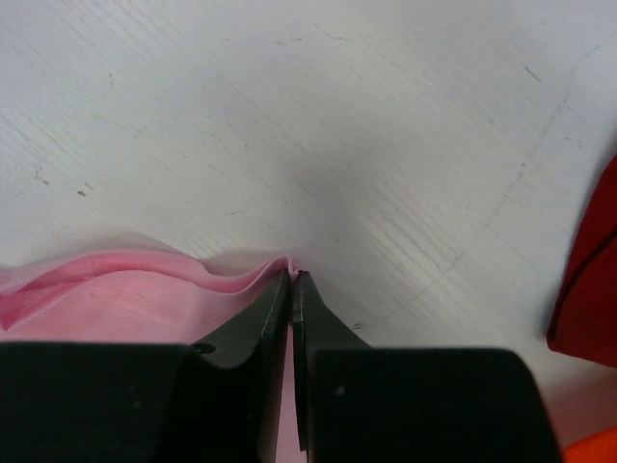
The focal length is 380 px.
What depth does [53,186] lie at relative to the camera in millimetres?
150

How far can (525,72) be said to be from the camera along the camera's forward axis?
0.136 metres

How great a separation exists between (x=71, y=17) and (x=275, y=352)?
14.9 centimetres

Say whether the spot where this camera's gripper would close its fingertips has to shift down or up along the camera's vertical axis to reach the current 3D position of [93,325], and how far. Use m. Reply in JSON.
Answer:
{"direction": "down", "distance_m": 0.020}

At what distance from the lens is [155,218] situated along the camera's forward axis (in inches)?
5.89

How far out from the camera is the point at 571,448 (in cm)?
13.0

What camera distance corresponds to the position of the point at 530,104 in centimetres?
13.7

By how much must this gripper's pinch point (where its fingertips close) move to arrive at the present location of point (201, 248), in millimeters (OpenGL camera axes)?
(-37, 12, -1)

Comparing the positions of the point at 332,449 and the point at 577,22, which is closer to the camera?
the point at 332,449

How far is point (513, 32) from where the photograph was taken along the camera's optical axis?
134mm

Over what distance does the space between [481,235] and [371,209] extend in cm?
4.4

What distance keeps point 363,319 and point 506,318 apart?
0.057 meters

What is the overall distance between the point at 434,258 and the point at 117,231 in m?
0.127

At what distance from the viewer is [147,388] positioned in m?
0.032

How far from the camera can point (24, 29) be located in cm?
14.1

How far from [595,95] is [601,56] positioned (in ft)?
0.044

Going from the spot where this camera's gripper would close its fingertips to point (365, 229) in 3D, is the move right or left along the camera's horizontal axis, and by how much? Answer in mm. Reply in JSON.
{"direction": "right", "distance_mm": 28}

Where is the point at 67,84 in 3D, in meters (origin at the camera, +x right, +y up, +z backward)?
(-0.093, 0.059, -0.143)

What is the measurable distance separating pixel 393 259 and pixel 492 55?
83 mm

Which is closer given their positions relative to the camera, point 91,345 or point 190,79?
point 91,345

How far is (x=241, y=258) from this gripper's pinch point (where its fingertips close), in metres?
0.022

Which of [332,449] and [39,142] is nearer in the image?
[332,449]

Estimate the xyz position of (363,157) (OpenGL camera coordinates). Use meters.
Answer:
(0.021, 0.030, -0.143)

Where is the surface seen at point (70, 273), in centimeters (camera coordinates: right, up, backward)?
(-9.7, -1.5, -15.2)

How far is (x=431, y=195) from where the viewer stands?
144 millimetres
